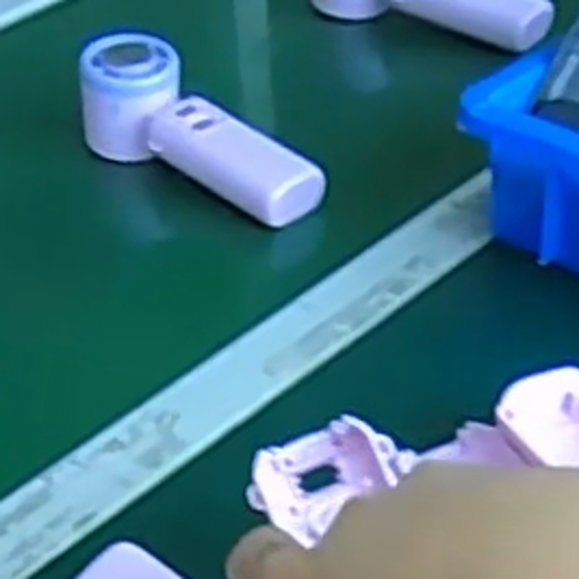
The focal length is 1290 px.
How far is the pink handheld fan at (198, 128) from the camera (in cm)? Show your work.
Opposite edges: (79, 79), (327, 183)
Actual size: about 14.9 cm
Size in the image = sqrt((327 - 79)^2 + (183 - 79)^2) = 269 px
Distance from the camera = focal length * actual size / size in the image = 1290 * 14.9 / 269 = 71.5 cm
